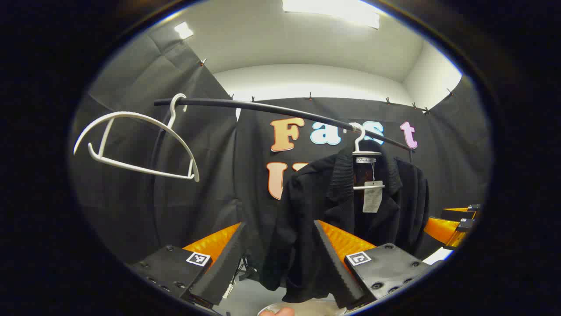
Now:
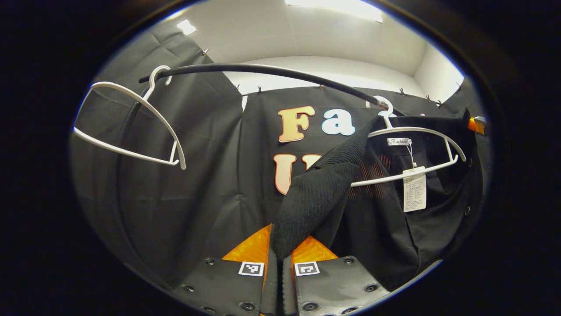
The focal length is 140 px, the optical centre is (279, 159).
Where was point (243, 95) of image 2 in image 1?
[237, 105]
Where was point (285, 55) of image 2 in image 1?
[278, 64]
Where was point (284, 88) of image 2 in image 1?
[276, 99]
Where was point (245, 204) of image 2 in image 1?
[241, 208]
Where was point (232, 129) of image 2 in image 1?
[227, 138]
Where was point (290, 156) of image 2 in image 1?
[282, 165]
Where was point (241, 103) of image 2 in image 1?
[235, 113]
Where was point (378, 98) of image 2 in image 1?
[353, 125]
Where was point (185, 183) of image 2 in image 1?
[187, 190]
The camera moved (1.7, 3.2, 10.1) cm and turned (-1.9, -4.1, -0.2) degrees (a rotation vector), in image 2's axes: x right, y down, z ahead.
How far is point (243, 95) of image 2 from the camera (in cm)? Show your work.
Same point in image 1: (237, 105)
Lens distortion: too large to triangulate
Depth by eye ≈ 141.3 cm
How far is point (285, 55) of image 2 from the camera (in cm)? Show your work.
Same point in image 1: (278, 64)
Lens distortion: too large to triangulate
Depth by eye ≈ 184.1 cm
